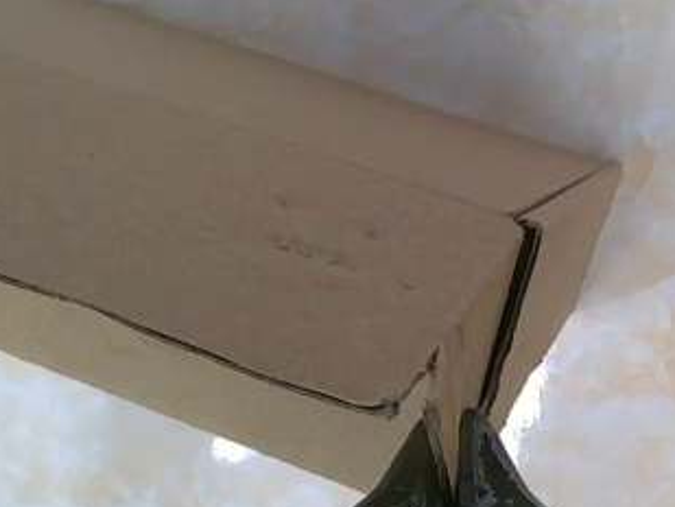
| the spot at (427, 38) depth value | 0.331m. |
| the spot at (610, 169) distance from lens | 0.296m. |
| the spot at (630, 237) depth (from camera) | 0.311m. |
